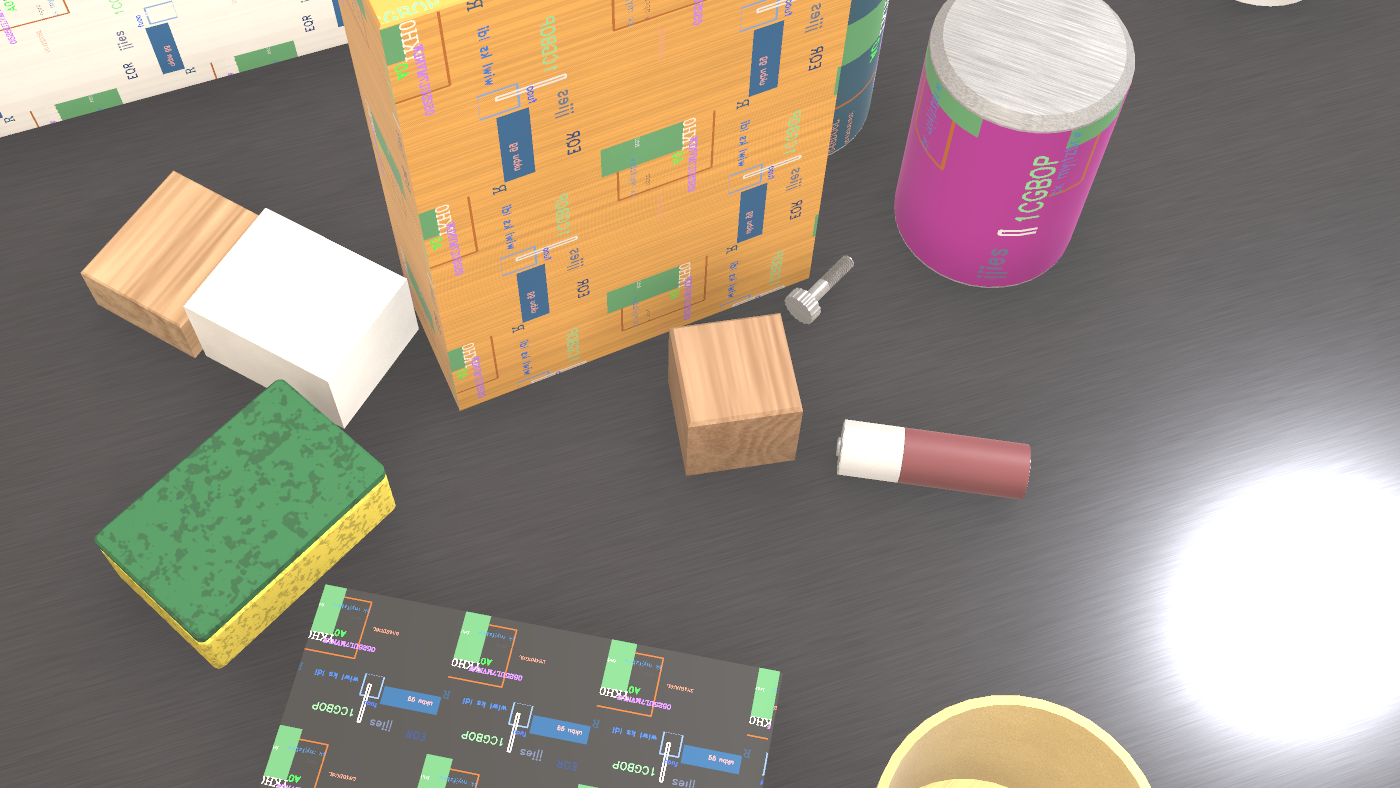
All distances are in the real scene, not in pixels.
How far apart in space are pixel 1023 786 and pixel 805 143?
235mm

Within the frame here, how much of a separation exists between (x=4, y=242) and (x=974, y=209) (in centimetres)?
38.8

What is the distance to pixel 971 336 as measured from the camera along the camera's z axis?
0.669 meters

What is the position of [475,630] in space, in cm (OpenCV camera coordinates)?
(-7.7, 8.1, 57.1)

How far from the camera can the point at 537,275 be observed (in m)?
0.590

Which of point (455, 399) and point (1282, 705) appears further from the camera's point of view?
point (455, 399)

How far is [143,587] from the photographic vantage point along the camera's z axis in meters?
0.574

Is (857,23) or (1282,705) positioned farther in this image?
(857,23)

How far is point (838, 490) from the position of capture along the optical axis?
2.081 feet

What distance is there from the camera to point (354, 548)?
2.027 feet

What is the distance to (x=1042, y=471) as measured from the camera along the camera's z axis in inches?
25.21

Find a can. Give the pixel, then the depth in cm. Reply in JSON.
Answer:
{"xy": [1009, 134], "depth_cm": 59.0}

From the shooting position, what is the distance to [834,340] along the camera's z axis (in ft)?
2.185

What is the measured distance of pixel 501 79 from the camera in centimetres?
49.3

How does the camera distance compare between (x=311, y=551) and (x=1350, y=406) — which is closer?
(x=311, y=551)

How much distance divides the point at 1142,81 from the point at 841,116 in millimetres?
146

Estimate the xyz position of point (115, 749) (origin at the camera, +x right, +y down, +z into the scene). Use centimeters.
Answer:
(-20.2, 12.3, 57.9)

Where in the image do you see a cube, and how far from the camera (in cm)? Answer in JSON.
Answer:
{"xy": [734, 394], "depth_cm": 60.5}

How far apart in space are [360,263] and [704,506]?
0.159m
